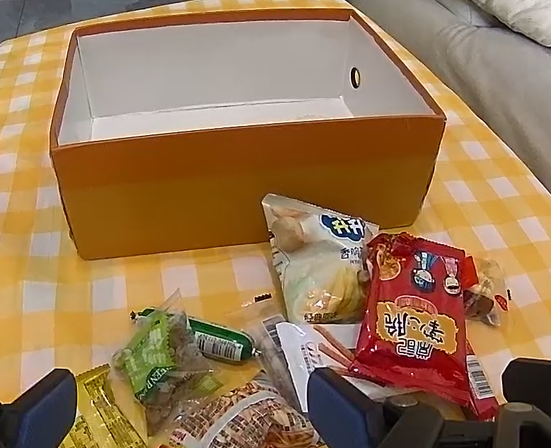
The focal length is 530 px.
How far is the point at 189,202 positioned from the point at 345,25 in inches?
11.01

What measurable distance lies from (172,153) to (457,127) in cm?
36.2

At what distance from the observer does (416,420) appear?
0.308 feet

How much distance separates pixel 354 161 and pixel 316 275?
0.093m

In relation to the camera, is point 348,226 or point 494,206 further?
point 494,206

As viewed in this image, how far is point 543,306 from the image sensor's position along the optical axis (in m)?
0.398

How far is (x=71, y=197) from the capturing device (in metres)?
0.354

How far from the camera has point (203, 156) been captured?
355 millimetres

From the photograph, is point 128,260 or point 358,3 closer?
point 128,260

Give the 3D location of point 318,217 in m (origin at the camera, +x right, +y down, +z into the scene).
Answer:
(0.030, -0.005, 0.366)

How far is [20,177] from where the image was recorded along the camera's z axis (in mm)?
472

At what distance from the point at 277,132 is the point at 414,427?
28.4 cm

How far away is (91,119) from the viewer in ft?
1.727

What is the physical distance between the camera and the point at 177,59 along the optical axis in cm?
51.5

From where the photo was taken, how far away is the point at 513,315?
0.390 m

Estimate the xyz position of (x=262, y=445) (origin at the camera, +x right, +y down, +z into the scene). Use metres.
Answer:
(-0.005, 0.118, 0.267)

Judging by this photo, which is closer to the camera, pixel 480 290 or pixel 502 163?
pixel 480 290

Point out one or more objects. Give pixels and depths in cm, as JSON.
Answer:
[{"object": "yellow packet", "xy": [100, 446], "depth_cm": 28.3}, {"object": "orange box", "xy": [245, 198], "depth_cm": 39.0}, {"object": "yellow checked cloth", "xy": [20, 275], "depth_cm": 38.1}]
